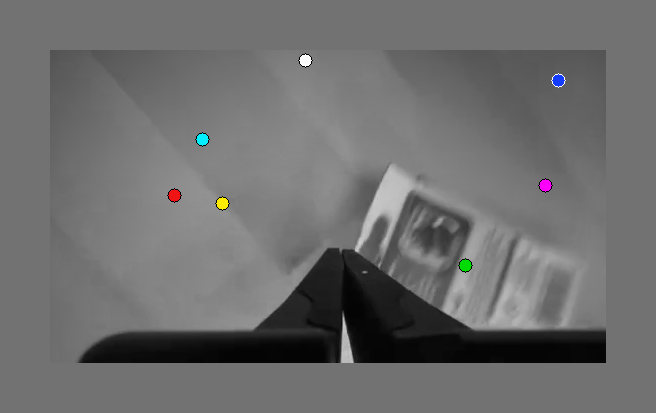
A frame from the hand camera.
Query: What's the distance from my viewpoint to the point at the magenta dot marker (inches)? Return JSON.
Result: {"estimate_in": 6.8}
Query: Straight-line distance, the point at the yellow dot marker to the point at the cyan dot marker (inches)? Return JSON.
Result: {"estimate_in": 1.0}
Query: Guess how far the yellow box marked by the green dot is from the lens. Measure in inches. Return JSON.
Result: {"estimate_in": 5.3}
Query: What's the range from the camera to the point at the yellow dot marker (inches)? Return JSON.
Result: {"estimate_in": 4.8}
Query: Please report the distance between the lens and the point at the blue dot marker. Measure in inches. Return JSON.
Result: {"estimate_in": 6.9}
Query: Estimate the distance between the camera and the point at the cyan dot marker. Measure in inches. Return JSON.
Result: {"estimate_in": 4.7}
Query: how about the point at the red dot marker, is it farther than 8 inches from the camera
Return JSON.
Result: {"estimate": false}
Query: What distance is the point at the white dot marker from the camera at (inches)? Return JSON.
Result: {"estimate_in": 5.2}
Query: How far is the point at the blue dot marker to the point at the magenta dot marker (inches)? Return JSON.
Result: {"estimate_in": 2.2}
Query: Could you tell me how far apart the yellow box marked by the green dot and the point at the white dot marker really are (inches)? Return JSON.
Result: {"estimate_in": 4.2}
